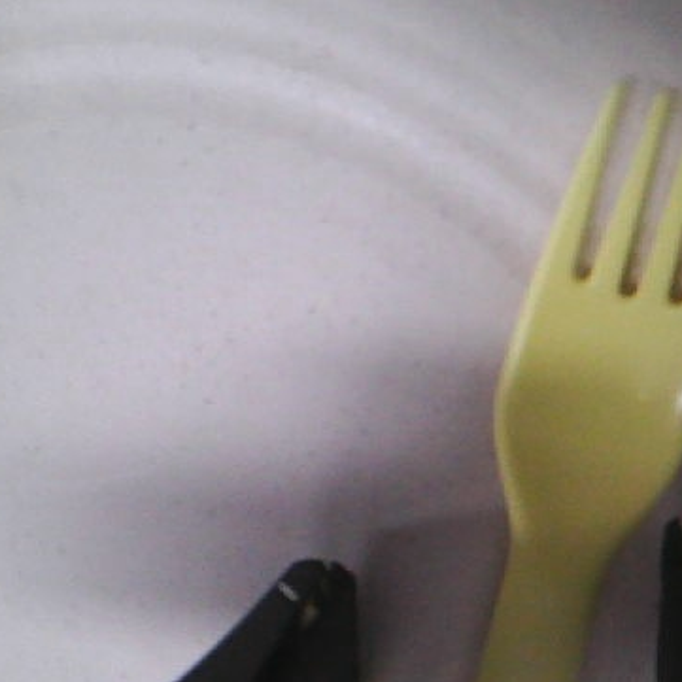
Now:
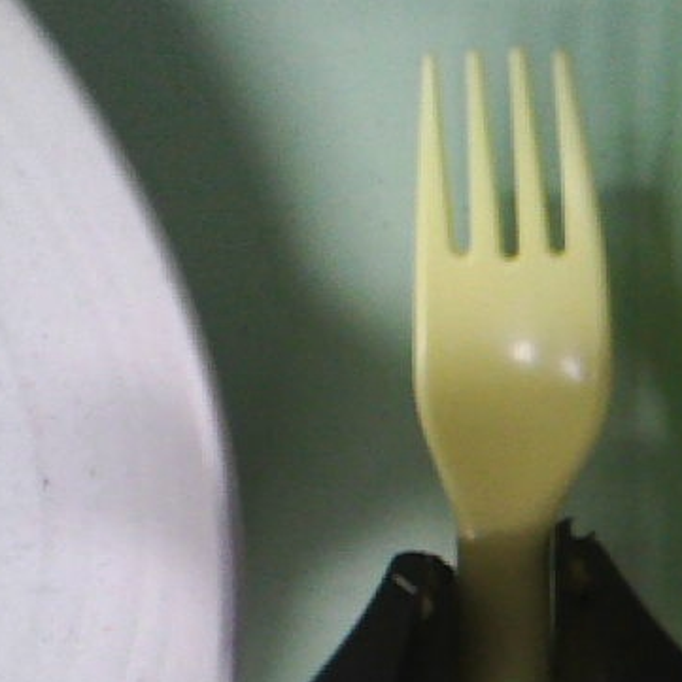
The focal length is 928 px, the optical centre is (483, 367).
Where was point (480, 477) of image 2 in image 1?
moved
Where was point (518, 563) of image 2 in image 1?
moved
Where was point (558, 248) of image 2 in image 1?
moved
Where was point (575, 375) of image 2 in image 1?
moved
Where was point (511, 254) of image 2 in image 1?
moved
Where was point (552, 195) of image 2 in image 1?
moved
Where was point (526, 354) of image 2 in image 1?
moved
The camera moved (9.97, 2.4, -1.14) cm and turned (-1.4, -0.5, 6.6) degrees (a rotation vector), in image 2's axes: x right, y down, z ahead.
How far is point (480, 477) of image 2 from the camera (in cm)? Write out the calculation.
Same point in image 1: it moved, so can't triangulate
Depth ≈ 11.0 cm
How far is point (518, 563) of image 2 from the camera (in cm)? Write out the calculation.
Same point in image 1: it moved, so can't triangulate
Depth ≈ 10.9 cm
